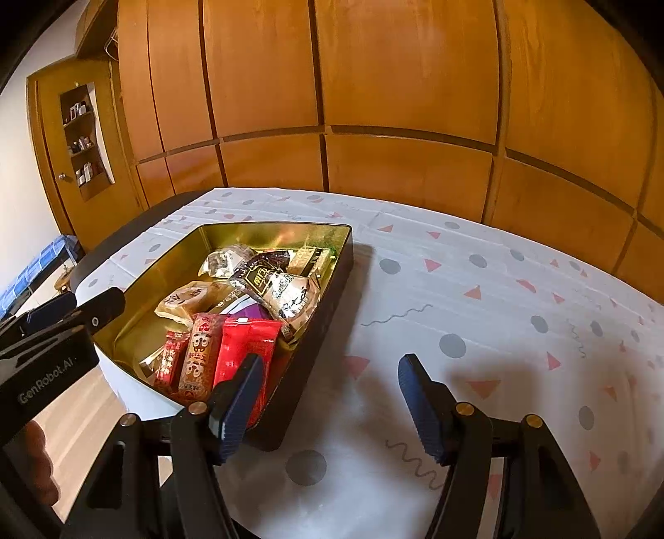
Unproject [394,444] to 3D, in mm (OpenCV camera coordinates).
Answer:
(51, 123, 169)

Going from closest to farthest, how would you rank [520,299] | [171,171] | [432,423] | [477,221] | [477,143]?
[432,423], [520,299], [477,143], [477,221], [171,171]

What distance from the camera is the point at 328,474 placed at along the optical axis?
0.154 metres

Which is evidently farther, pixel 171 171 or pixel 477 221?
pixel 171 171

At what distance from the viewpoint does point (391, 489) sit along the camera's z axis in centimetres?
14.0

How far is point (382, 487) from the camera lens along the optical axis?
14.3 centimetres

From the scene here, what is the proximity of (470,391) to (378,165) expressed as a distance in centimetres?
46.9

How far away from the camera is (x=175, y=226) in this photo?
53.3cm

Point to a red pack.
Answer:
(245, 353)

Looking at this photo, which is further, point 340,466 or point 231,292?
point 231,292

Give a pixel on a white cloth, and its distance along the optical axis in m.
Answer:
[477,315], 0.263 m

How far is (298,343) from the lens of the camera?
184 mm

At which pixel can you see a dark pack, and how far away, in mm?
[274,282], 260 mm

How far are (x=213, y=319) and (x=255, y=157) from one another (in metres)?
0.565

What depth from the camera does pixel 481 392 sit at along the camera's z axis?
193 millimetres

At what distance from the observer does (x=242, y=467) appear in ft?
0.517

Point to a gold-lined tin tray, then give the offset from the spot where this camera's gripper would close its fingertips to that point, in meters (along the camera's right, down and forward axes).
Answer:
[174,257], offset (-0.249, -0.086, 0.222)

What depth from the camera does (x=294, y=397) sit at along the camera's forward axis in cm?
18.9

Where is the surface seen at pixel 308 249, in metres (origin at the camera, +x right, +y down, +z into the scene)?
(-0.030, -0.053, 0.346)

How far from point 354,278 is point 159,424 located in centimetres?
28.3

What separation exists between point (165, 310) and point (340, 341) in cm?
20.9
